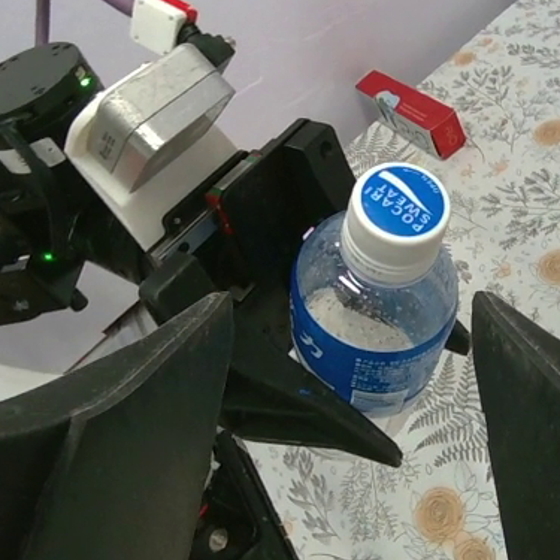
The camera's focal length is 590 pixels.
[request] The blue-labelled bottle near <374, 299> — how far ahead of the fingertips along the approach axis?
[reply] Estimated 25 mm.
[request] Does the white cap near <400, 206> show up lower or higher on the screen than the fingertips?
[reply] In the photo, the white cap near <400, 206> appears higher than the fingertips.
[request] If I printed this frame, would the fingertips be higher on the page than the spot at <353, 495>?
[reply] Yes.
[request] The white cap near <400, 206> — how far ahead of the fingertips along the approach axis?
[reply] Estimated 32 mm.
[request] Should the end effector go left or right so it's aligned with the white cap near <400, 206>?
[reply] Going by the photo, right.
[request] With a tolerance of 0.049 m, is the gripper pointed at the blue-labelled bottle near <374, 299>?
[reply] yes
